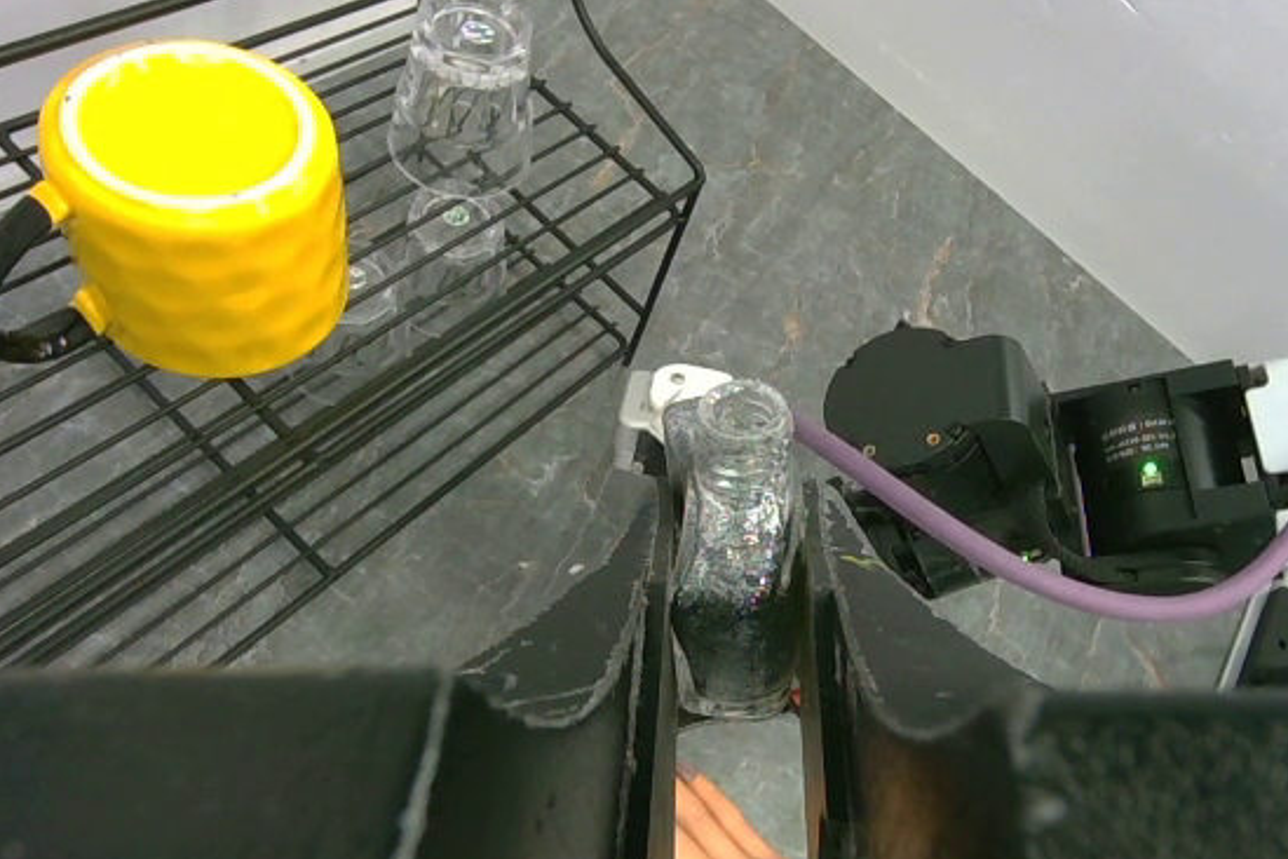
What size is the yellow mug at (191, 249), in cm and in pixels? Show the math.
Actual size: about 11.4 cm
Edges: (180, 40), (198, 376)
Size in the image = sqrt((198 - 180)^2 + (376 - 40)^2) = 336 px
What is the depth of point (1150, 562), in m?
0.315
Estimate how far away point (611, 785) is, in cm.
8.0
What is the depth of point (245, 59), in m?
0.307
